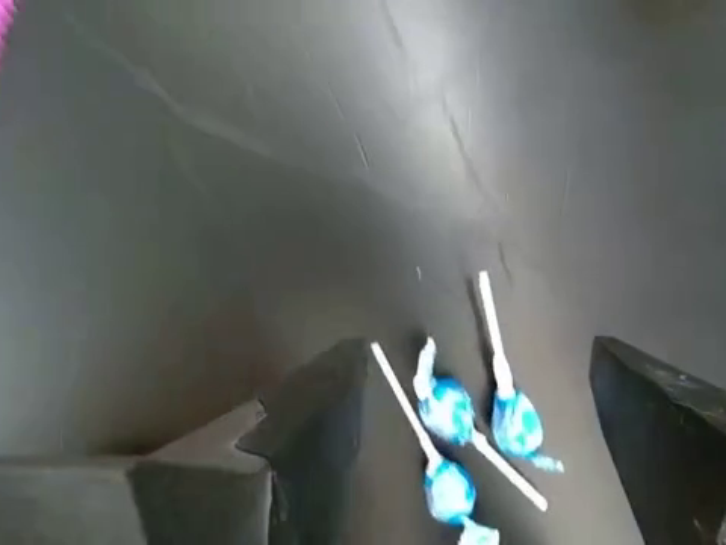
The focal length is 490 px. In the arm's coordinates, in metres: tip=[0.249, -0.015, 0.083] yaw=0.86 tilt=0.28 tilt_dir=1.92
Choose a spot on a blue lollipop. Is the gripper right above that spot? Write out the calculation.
Blue lollipop: pixel (449, 489)
Going straight down, the gripper lands at: (429, 296)
Gap right in the image ~ 0.008 m
Gap up in the image ~ -0.076 m
Image right, in the arm's axes = (cos(yaw), sin(yaw)) = (cos(0.86), sin(0.86)) = (0.652, 0.758)
Image up, in the arm's axes = (-sin(yaw), cos(yaw)) = (-0.758, 0.652)
Move = gap right * image right + gap up * image up = 0.008 * (0.652, 0.758) + (-0.076) * (-0.758, 0.652) = (0.063, -0.043) m
Target = tip + move = (0.249, -0.015) + (0.063, -0.043) = (0.312, -0.058) m
Distance to move = sqrt(0.063**2 + (-0.043)**2) = 0.076 m
Lined up (within 0.02 m)? 0.076 >= 0.02, so no
